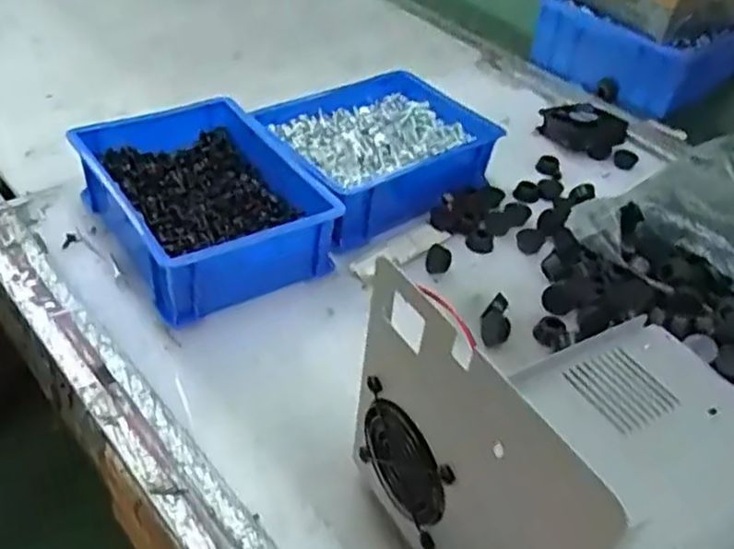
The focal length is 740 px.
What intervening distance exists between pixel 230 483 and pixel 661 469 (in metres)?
0.265

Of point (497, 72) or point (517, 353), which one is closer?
point (517, 353)

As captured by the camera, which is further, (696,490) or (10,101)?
(10,101)

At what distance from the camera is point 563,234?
2.053 ft

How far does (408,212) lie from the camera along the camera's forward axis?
654 millimetres

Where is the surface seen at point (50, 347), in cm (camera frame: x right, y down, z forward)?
(-21.7, 5.0, 50.3)

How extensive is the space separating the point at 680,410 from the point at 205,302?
34.1 centimetres

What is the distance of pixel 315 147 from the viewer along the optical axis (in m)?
0.663

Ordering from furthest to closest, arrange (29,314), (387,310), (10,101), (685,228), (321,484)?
(10,101) > (685,228) > (29,314) > (321,484) > (387,310)

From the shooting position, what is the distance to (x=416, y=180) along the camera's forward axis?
2.075 ft

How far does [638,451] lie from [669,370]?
8.8 centimetres

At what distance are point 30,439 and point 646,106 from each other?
3.674 feet

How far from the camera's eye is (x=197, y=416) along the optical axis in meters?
0.479

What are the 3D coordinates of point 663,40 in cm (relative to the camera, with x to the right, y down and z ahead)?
(33.0, -26.0, 81.9)

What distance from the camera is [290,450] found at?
46.7 cm

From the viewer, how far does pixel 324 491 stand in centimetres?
44.3

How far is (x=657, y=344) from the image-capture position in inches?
21.33

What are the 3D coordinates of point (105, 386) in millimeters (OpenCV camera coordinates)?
(-171, 73, 482)

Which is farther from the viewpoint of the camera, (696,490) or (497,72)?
(497,72)

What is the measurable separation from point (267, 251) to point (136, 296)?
4.16 inches

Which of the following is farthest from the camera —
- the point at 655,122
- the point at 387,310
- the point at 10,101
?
the point at 655,122

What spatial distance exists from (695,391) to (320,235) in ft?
0.954

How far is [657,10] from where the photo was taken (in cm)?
80.7
